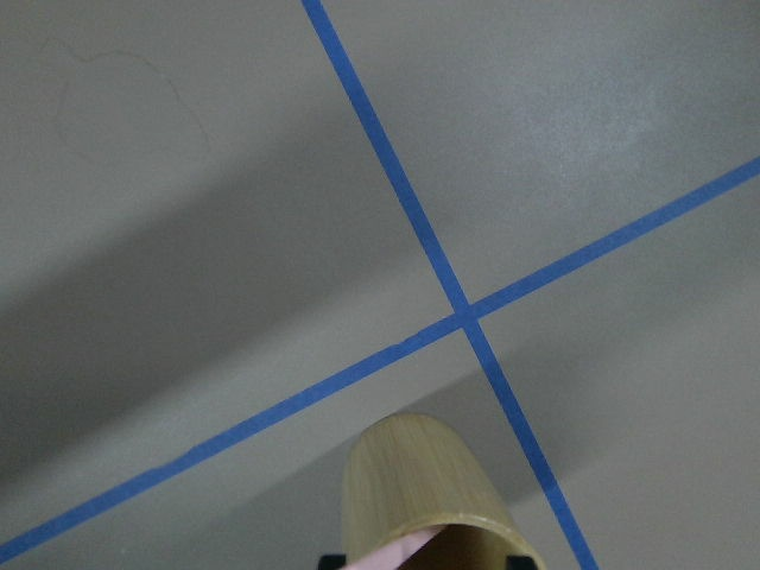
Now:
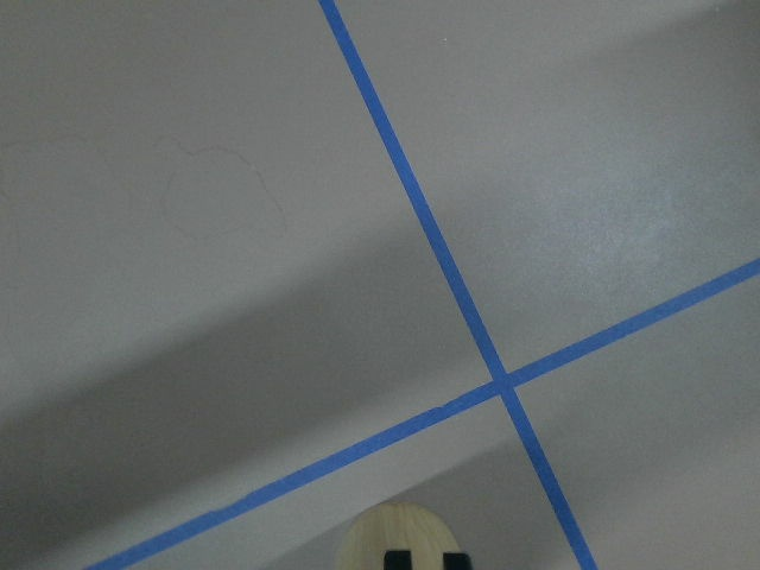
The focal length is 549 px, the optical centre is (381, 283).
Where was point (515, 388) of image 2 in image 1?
[479, 320]
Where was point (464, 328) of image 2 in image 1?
[421, 256]
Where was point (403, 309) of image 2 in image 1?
[351, 238]
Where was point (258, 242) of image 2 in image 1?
[176, 167]
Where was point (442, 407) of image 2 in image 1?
[399, 344]
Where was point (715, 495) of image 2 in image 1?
[689, 419]
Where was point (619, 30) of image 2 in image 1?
out of view
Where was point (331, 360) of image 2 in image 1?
[273, 299]
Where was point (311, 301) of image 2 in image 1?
[245, 233]
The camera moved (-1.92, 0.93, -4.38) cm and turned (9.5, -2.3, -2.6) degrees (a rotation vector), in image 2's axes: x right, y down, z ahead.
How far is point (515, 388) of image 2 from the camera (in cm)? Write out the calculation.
Same point in image 1: (479, 320)
Lens distortion: small
Without the rotation = (479, 320) rotated by (-9.5, 2.3, 2.6) degrees = (501, 419)
Parallax in y = 419 - 388 = 31 px
Pixels from centre = 419 - 283 = 136 px
Depth = (focal length * move down - pixels from centre * move ahead) / parallax = (549 * 0.93 - 136 * (-4.38)) / 31 = (510.57 - (-595.68)) / 31 = 1106.25 / 31 = 35.7 cm
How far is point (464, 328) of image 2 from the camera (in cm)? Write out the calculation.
Same point in image 1: (421, 256)
Lens distortion: small
Without the rotation = (421, 256) rotated by (-9.5, 2.3, 2.6) degrees = (443, 350)
Parallax in y = 350 - 328 = 22 px
Pixels from centre = 350 - 283 = 67 px
Depth = (focal length * move down - pixels from centre * move ahead) / parallax = (549 * 0.93 - 67 * (-4.38)) / 22 = (510.57 - (-293.46)) / 22 = 804.03 / 22 = 36.5 cm
